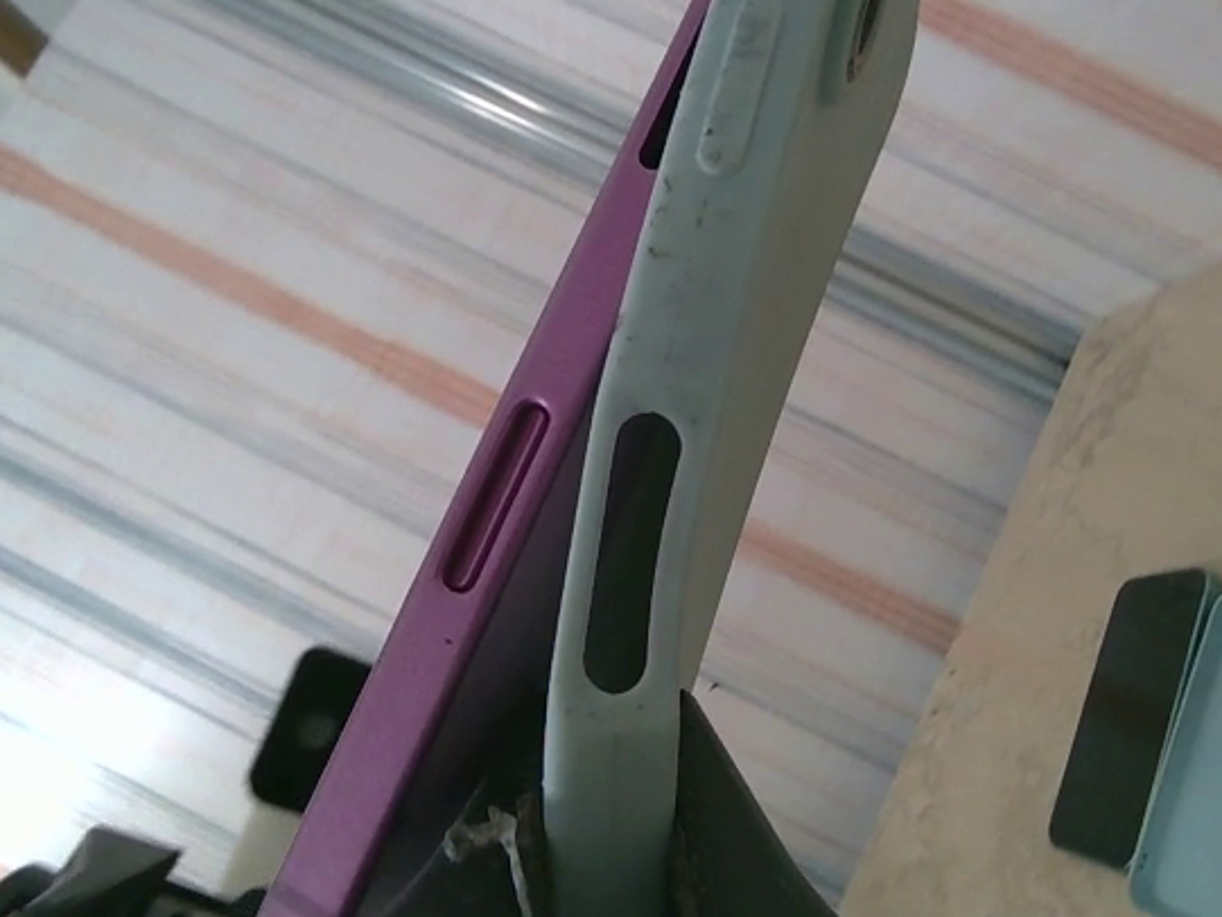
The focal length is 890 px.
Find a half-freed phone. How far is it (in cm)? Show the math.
Location: (1159, 610)
Edge pixels: (1082, 855), (1175, 572)
Size in pixels = √((1175 - 1082)² + (855 - 572)²) = 298 px
Real size ≈ 14.6 cm
Distance = focal length × real size / size in pixels = 890 × 14.6 / 298 = 43.6 cm
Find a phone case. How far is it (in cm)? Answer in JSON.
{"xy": [1220, 870], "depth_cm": 34.2}
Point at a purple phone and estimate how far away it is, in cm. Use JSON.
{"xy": [466, 651], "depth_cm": 9.2}
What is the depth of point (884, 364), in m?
0.775
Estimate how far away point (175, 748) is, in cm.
72.5
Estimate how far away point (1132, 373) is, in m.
0.604
